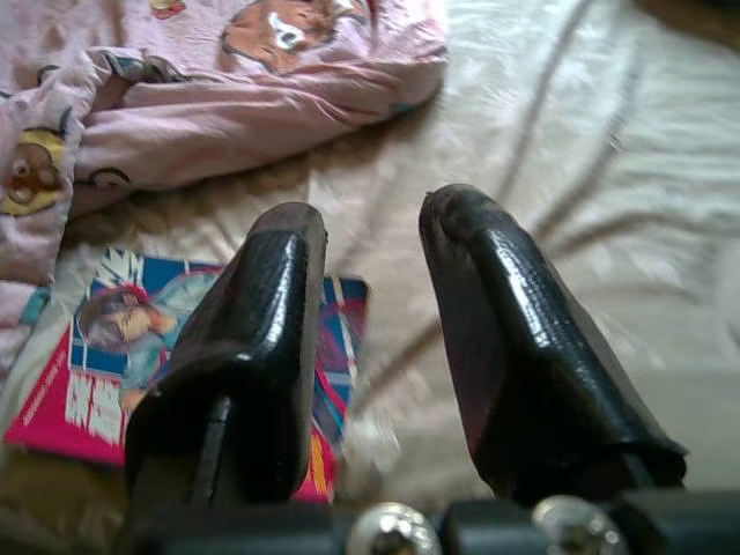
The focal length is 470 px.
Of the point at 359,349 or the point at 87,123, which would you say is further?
the point at 87,123

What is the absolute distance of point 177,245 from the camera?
378mm

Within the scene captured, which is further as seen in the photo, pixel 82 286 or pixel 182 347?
pixel 82 286

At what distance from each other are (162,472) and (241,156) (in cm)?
37.9

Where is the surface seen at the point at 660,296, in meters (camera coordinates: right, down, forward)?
(0.225, 0.023, 0.351)

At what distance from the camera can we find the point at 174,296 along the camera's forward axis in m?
0.341

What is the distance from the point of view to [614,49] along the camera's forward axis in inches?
22.47

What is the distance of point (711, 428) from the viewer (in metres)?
0.290

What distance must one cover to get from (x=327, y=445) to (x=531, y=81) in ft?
1.478

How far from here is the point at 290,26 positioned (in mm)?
569

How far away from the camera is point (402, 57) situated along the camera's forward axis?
18.27 inches

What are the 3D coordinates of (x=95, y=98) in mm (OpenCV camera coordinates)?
(-225, -140, 388)

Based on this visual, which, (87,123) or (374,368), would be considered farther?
(87,123)

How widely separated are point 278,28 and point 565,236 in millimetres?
420

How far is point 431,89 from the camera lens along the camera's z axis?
48.1 centimetres

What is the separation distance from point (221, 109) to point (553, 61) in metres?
0.390

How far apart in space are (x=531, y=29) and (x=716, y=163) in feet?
0.930

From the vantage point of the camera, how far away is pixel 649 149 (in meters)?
0.454

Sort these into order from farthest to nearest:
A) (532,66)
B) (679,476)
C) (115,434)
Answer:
(532,66) → (115,434) → (679,476)

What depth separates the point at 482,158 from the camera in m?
0.444

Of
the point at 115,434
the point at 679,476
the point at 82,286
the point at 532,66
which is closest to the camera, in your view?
the point at 679,476

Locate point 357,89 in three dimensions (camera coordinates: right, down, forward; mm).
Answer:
(-7, -166, 437)

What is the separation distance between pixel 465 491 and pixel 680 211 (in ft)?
1.018
